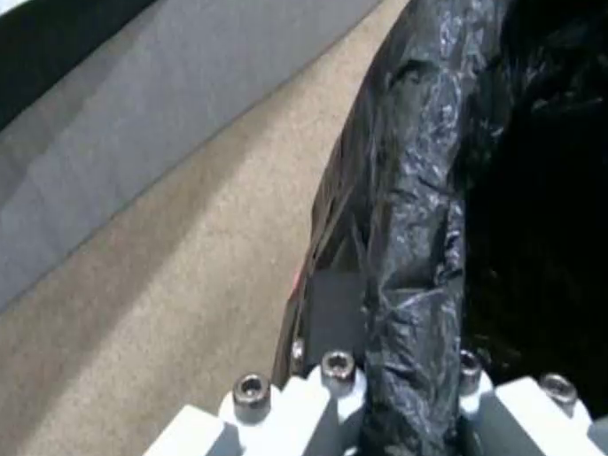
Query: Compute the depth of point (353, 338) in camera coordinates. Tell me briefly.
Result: The distance from the camera to point (353, 338) is 0.104 m.
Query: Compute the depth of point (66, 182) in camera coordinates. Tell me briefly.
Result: The distance from the camera to point (66, 182) is 0.489 m.
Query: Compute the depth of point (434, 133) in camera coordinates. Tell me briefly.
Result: The distance from the camera to point (434, 133) is 0.105 m.
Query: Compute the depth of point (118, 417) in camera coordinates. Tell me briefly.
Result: The distance from the camera to point (118, 417) is 0.446 m.
